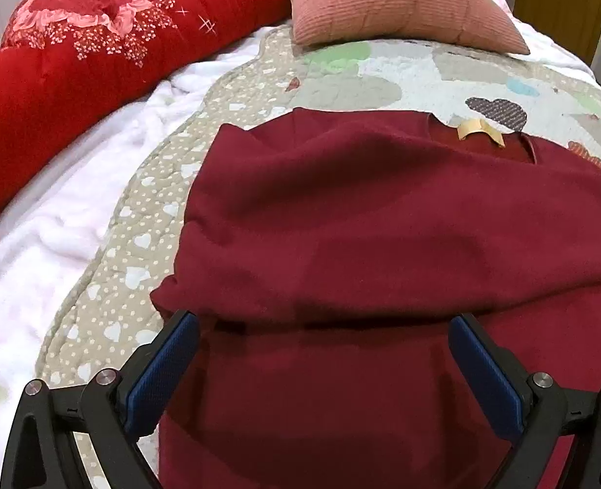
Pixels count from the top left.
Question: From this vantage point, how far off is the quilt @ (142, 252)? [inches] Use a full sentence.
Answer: The distance from the camera to the quilt @ (142, 252) comes out to 7.1 in.

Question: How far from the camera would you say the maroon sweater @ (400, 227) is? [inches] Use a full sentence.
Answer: The maroon sweater @ (400, 227) is at a depth of 6.2 in.

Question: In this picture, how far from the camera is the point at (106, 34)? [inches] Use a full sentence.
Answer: The distance from the camera to the point at (106, 34) is 9.5 in.

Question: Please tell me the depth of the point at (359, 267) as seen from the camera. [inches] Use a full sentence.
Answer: From the lens, the point at (359, 267) is about 5.8 in away.

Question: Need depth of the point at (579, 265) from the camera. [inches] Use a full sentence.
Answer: The point at (579, 265) lies at roughly 5.3 in from the camera.

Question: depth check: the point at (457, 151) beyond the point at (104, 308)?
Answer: yep

